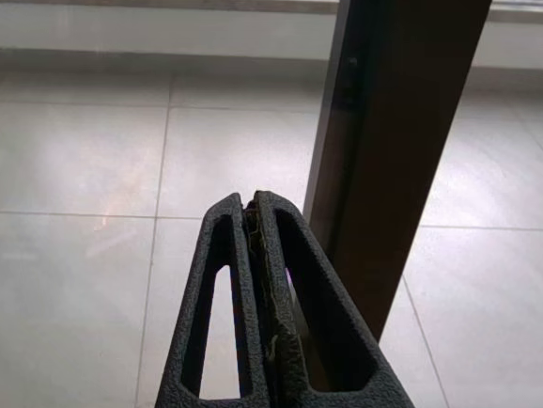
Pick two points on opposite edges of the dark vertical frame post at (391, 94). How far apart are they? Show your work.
True size: about 12.4 cm
Opposite edges: (327, 74), (454, 115)
Size in pixels = sqrt((454 - 327)^2 + (115 - 74)^2) = 133 px
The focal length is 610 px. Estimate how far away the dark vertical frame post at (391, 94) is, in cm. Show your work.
Depth = focal length * true size / size in pixels = 610 * 12.4 / 133 = 56.9 cm
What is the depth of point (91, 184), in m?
1.689
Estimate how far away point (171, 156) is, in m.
1.807
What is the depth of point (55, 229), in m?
1.547
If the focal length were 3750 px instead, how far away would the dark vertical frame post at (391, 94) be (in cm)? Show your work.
Depth = focal length * true size / size in pixels = 3750 * 12.4 / 133 = 349.6 cm
